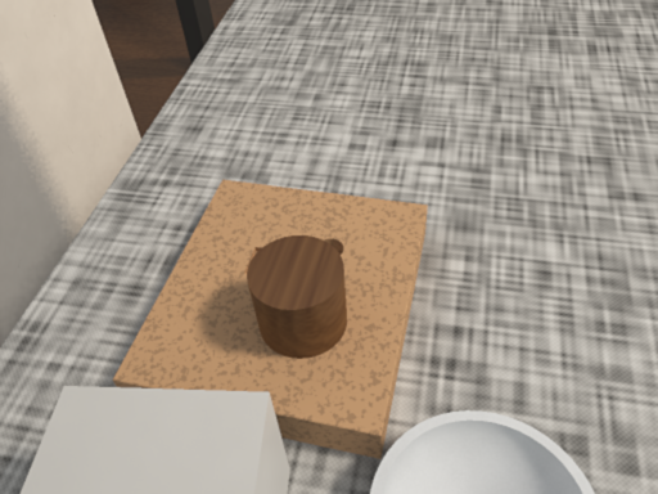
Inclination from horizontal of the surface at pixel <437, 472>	39 deg
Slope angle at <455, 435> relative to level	58 deg
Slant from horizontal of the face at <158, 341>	0 deg
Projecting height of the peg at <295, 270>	4 cm
